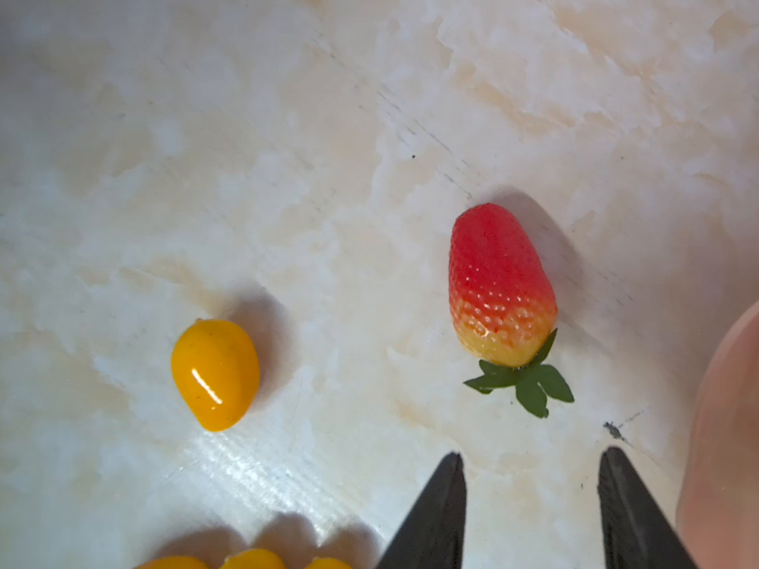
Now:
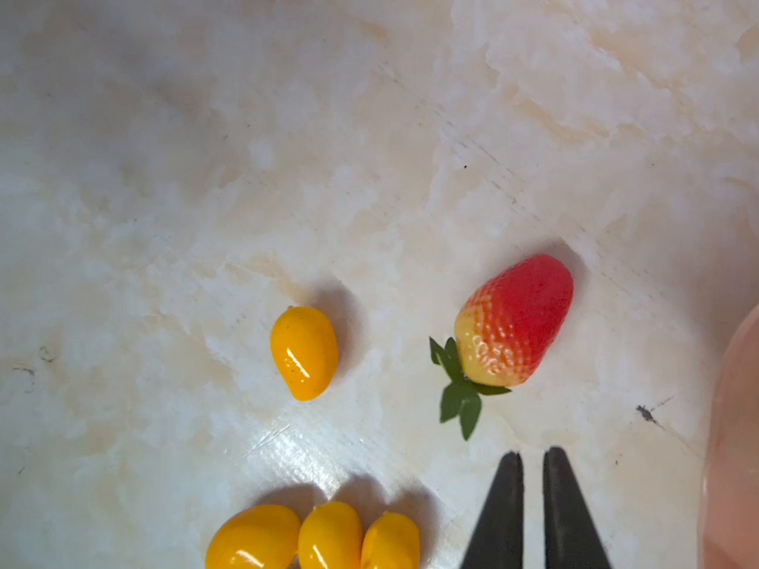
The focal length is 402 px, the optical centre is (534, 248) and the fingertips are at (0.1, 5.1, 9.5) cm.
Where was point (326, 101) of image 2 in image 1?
[248, 77]
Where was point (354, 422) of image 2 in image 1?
[280, 452]
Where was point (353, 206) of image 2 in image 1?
[280, 200]
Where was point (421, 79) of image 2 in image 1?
[363, 55]
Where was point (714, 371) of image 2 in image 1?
[688, 384]
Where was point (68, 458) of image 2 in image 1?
out of view
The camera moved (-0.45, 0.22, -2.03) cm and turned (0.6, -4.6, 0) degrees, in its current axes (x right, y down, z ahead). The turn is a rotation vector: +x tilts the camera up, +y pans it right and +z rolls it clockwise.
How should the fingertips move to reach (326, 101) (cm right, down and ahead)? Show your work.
Same point in image 1: (248, 77)
Lens distortion: small
Corrected for the turn = (248, 77) rotated by (-0.6, 4.6, 0) degrees = (295, 91)
Shift in x = 295 - 326 = -31 px
Pixels from centre = 295 - 534 = -239 px
Depth = (focal length · move right - pixels from centre · move ahead) / shift = (402 · (-0.45) - (-239) · (-2.03)) / (-31) = (-180.9 - 485.17) / (-31) = -666.07 / (-31) = 21.5 cm
Right of the camera ≈ -11.1 cm
Down from the camera ≈ -7.3 cm
From the fingertips = (right, down, depth) - fingertips = (-11.1, -7.3, 21.5) - (0.1, 5.1, 9.5) = (-11.2, -12.4, 12.0) cm
Between the fingers? no
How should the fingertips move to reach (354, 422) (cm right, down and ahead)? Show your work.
Same point in image 1: (280, 452)
Lens distortion: small
Corrected for the turn = (280, 452) rotated by (-0.6, 4.6, 0) degrees = (322, 448)
Shift in x = 322 - 354 = -32 px
Pixels from centre = 322 - 534 = -212 px
Depth = (focal length · move right - pixels from centre · move ahead) / shift = (402 · (-0.45) - (-212) · (-2.03)) / (-32) = (-180.9 - 430.36) / (-32) = -611.26 / (-32) = 19.1 cm
Right of the camera ≈ -8.5 cm
Down from the camera ≈ 7.7 cm
From the fingertips = (right, down, depth) - fingertips = (-8.5, 7.7, 19.1) - (0.1, 5.1, 9.5) = (-8.6, 2.6, 9.6) cm
Between the fingers? no
